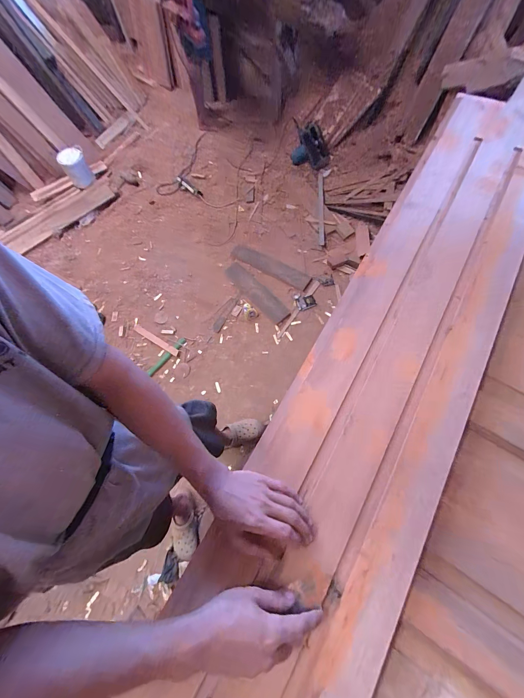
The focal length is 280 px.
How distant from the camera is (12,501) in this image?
0.239m

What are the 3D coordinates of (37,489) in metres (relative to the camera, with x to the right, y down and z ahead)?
(-0.214, 0.134, 0.263)

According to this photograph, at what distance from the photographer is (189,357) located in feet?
5.328

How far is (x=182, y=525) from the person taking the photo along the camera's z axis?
1.200 meters

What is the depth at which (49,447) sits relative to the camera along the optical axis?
0.271m

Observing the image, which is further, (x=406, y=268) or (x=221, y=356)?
(x=221, y=356)

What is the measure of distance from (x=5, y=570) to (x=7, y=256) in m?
0.285

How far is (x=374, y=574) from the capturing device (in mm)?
371

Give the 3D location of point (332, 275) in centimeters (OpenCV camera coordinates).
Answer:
(43.5, -45.6, 170.6)

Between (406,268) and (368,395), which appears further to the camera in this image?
(406,268)

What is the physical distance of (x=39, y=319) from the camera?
25.9cm

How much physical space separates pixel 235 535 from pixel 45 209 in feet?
9.175

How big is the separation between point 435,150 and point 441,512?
0.807m

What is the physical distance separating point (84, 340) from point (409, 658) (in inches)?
22.63

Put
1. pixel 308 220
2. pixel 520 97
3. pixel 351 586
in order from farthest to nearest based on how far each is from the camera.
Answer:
1. pixel 308 220
2. pixel 520 97
3. pixel 351 586

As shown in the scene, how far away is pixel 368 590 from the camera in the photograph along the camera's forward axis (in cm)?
36.6

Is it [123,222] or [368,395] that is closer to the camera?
[368,395]

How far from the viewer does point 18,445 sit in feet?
0.784

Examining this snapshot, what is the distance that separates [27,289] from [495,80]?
197.5 centimetres

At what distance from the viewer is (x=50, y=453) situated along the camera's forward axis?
27.2 cm

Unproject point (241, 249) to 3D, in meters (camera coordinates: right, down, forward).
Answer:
(-0.138, -0.673, 1.870)

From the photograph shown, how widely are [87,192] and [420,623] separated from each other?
9.763ft

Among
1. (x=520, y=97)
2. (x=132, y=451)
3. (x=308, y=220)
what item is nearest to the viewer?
(x=132, y=451)
